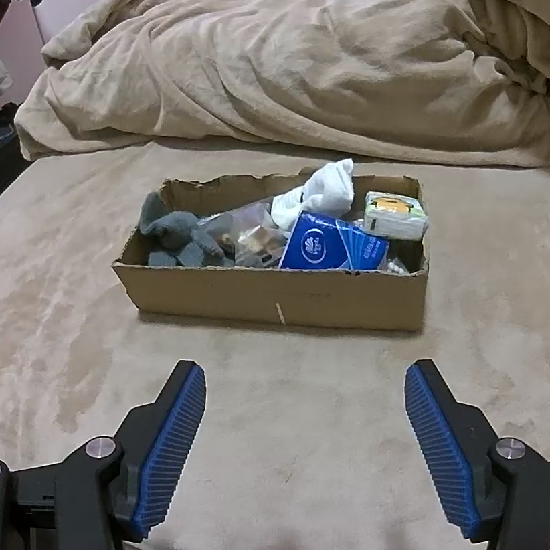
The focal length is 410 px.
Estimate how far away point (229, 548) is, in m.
0.229
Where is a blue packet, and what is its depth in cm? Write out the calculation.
Position in the image: (324, 241)
Opposite edges: (290, 239), (384, 257)
Size in pixels = sqrt((384 - 290)^2 + (257 - 239)^2) = 96 px
Real size: about 7.3 cm
Distance from the camera = focal length * real size / size in pixels = 410 * 7.3 / 96 = 31.2 cm
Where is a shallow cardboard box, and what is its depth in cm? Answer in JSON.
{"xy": [328, 299], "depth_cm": 29.7}
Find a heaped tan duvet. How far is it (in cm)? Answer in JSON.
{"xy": [491, 39], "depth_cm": 42.7}
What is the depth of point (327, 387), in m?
0.295
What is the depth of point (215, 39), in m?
0.516
